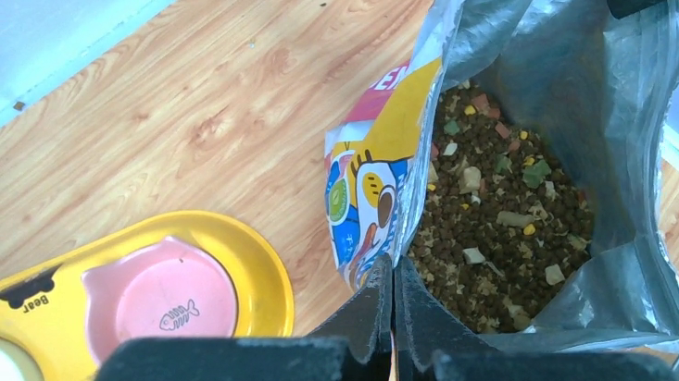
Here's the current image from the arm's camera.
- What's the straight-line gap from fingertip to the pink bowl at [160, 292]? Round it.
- 33 cm
